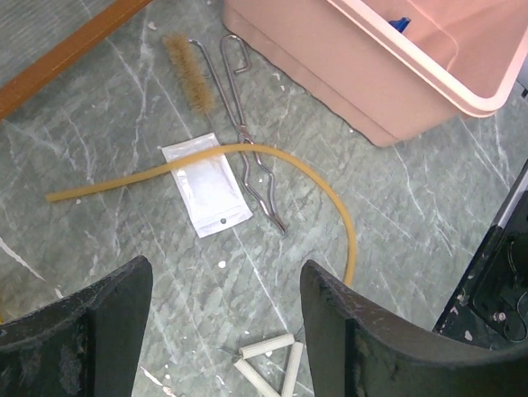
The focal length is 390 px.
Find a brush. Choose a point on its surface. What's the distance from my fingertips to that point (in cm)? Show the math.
Where the fingertips would meet: at (225, 264), depth ≈ 14.9 cm
Brush: at (195, 87), depth ≈ 39.2 cm
Forward = object depth − fingertip depth = 39.2 − 14.9 = 24.3 cm
Right of the fingertips ≈ -4.0 cm
Down from the fingertips ≈ -14.9 cm
Straight-line distance = √(forward² + right² + down²) = √(24.3² + (-4.0)² + (-14.9)²) = 28.8 cm
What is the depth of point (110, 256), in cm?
35.2
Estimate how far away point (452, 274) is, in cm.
44.9
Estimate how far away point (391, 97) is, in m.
0.371
